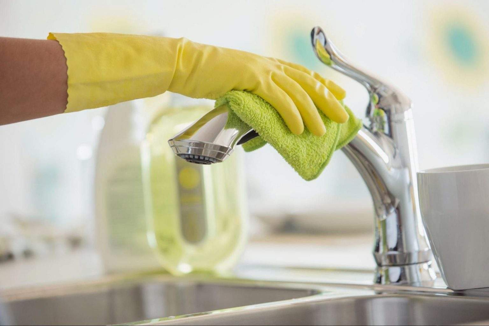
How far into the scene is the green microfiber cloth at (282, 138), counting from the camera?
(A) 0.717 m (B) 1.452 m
A
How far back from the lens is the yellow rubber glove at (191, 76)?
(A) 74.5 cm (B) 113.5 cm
A
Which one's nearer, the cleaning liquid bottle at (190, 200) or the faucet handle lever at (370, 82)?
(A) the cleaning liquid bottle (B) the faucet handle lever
B
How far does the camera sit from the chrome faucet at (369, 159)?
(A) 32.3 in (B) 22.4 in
A
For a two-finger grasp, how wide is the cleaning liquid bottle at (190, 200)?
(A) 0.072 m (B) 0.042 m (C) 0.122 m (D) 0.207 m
C
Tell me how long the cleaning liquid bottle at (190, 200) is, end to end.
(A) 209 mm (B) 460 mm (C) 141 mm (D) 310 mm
A
